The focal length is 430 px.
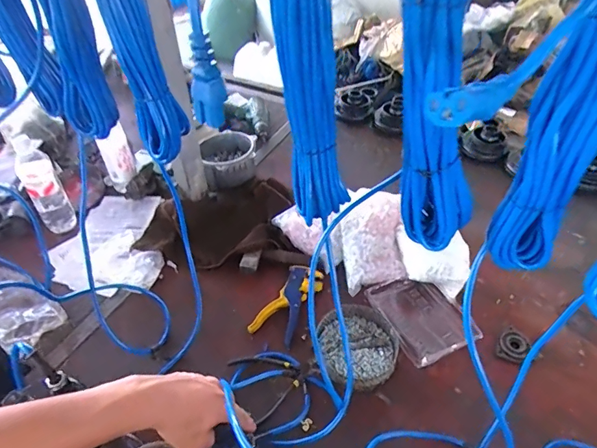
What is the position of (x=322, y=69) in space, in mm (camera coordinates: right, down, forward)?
(22, -141, 394)

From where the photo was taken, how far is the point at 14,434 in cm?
33.7

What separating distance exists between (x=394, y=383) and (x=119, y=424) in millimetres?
466

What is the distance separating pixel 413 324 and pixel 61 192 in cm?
77.4

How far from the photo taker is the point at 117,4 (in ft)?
1.482

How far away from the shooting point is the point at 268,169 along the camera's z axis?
1149mm

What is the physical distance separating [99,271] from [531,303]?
845 millimetres

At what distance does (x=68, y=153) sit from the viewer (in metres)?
1.137

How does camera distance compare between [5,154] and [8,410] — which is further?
[5,154]

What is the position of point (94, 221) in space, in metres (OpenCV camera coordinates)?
(-0.460, -0.005, 0.972)

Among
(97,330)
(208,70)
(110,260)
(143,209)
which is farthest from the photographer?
(143,209)

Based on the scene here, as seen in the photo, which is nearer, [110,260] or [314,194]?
[314,194]

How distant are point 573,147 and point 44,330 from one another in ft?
2.759

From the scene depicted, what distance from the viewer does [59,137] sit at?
3.852 feet

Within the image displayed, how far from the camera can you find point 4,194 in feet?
3.264

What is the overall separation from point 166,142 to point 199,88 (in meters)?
0.283

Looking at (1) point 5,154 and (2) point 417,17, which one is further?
(1) point 5,154

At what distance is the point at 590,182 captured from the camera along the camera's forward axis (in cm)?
106.9

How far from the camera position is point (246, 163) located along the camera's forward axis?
3.558 feet

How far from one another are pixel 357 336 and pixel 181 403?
1.349 ft

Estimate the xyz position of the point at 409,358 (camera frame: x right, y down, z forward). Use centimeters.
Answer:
(18.6, 22.6, 72.4)

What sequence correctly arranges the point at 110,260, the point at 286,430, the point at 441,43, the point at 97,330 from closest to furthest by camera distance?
the point at 441,43 < the point at 286,430 < the point at 97,330 < the point at 110,260

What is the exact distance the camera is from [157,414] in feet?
1.313
